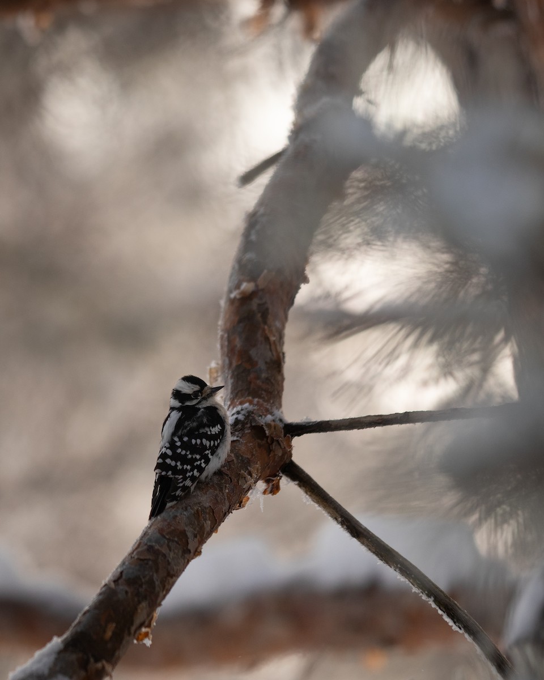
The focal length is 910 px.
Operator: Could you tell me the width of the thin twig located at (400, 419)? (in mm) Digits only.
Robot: 9
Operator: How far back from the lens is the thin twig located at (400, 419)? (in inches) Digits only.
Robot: 31.8
